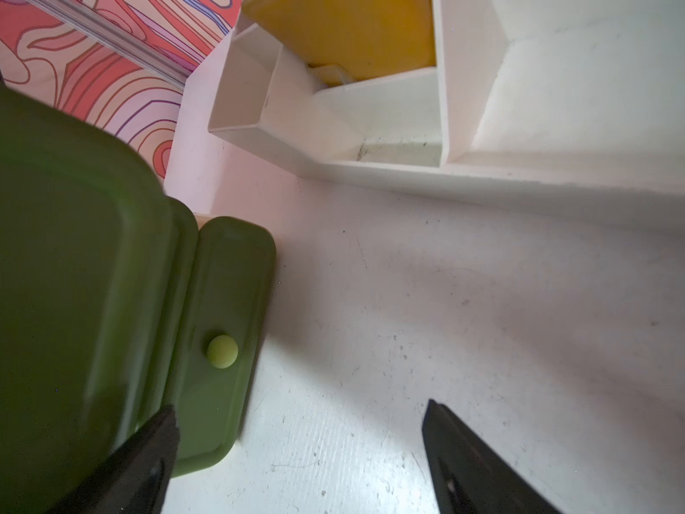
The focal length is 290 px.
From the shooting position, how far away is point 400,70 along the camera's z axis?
0.127 m

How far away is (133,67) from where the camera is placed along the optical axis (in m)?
0.597

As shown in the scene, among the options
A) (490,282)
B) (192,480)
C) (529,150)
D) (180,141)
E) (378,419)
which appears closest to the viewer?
(529,150)

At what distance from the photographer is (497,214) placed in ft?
0.502

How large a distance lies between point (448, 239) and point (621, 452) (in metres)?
0.098

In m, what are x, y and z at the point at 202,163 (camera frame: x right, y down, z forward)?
(-0.240, -0.149, 0.462)

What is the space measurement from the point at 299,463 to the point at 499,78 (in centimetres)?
24.6

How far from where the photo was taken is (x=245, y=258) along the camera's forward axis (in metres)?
0.234

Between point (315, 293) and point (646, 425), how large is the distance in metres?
0.171

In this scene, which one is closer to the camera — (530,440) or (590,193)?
(590,193)

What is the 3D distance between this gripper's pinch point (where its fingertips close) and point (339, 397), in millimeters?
107

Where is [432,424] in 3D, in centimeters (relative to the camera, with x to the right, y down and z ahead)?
(2.7, 4.8, 9.3)

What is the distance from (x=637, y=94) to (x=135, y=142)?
79.3 centimetres

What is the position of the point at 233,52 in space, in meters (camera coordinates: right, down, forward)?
(-0.081, -0.141, 0.203)

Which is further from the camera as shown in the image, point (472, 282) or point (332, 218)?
point (332, 218)

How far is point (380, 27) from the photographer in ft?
0.348

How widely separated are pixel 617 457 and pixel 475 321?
60 millimetres

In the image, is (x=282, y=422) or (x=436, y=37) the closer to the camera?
(x=436, y=37)

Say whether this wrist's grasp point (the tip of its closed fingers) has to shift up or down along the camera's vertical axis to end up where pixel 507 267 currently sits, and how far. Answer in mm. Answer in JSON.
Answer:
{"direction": "up", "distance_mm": 46}

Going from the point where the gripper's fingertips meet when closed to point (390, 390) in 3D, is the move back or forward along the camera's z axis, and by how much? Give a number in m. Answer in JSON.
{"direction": "forward", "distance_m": 0.078}

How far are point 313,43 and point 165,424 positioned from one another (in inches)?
5.95

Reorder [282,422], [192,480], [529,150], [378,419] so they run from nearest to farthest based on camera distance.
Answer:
[529,150] → [378,419] → [282,422] → [192,480]

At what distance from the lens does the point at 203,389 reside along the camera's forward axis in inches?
8.85

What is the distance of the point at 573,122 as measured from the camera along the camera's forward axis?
11.7 centimetres

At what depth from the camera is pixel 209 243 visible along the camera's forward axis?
20.9cm

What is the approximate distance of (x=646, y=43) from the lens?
4.26 inches

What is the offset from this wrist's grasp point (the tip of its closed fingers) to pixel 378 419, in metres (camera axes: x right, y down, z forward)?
(0.032, 0.039, 0.079)
